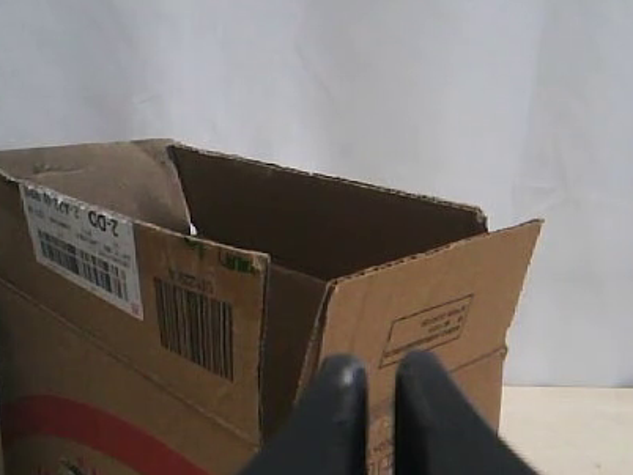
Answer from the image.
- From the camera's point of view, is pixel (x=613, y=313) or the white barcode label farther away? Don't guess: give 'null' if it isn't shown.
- pixel (x=613, y=313)
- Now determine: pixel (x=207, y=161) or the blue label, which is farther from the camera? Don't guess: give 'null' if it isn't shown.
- null
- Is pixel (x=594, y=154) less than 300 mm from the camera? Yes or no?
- no
